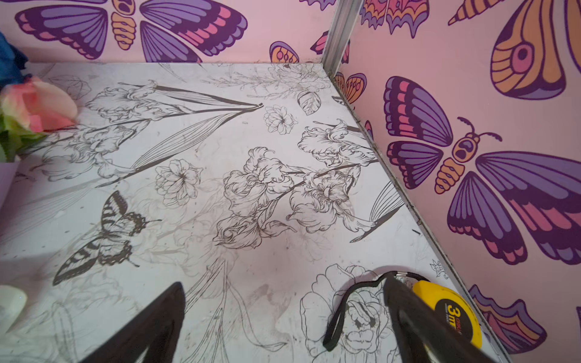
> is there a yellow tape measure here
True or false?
True.
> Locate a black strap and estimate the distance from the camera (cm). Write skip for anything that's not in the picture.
(339, 314), 20.1cm
